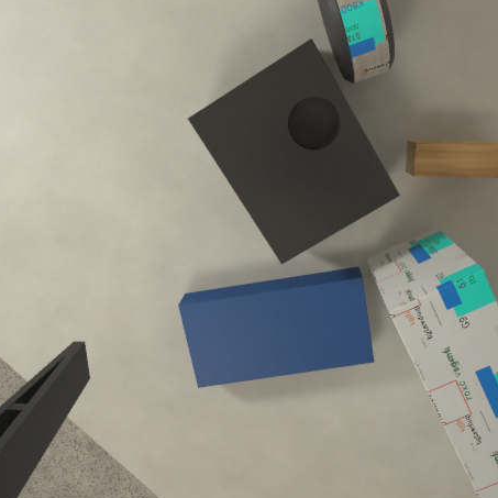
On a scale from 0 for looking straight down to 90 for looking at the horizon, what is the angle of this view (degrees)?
Roughly 17 degrees.
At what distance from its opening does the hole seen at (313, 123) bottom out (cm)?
Roughly 2.2 centimetres.
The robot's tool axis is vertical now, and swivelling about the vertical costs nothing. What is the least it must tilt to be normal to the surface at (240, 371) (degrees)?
Roughly 0 degrees.
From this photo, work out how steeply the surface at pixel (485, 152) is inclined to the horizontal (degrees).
Roughly 0 degrees.
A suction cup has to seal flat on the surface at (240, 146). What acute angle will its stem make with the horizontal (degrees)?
Roughly 90 degrees.
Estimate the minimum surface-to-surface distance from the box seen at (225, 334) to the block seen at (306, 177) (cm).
Roughly 3.3 centimetres.
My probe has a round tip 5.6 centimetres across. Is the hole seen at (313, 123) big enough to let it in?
Nope.
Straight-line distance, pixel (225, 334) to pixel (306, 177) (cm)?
Roughly 16.0 centimetres.
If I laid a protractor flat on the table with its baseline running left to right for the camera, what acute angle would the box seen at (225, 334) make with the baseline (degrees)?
Roughly 11 degrees.
